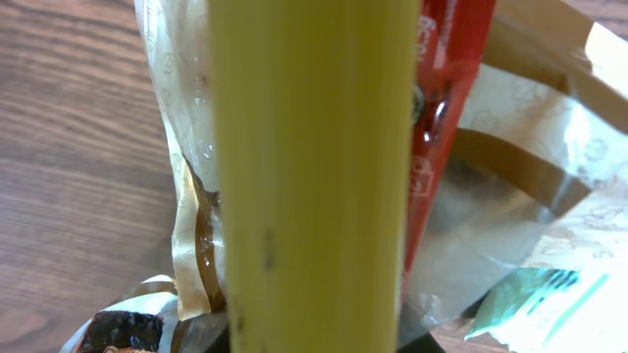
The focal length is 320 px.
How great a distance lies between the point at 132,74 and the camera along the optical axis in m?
0.138

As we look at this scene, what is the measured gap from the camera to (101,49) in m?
0.136

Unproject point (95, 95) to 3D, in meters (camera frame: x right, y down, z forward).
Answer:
(-0.098, -0.037, 0.140)

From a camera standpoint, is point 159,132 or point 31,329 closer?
point 159,132

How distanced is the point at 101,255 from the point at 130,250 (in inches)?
0.60

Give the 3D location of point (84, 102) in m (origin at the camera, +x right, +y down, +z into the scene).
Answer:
(-0.103, -0.034, 0.141)

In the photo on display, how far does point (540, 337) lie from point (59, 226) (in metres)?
0.235

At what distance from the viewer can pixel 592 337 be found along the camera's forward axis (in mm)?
144

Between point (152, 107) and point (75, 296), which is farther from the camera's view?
point (75, 296)

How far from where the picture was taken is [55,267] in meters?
0.160

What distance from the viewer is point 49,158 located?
0.147 meters

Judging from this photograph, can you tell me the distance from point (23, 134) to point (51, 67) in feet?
0.114

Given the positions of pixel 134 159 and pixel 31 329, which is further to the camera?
pixel 31 329

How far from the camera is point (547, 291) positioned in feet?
0.448

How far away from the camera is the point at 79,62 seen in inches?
5.41

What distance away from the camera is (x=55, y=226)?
0.507ft

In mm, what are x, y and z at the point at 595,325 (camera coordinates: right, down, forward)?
(126, 66, 142)

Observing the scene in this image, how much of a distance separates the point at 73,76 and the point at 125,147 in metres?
0.037

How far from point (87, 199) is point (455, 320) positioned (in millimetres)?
194

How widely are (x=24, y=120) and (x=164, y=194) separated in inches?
2.75

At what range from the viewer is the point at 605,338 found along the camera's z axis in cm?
14.4
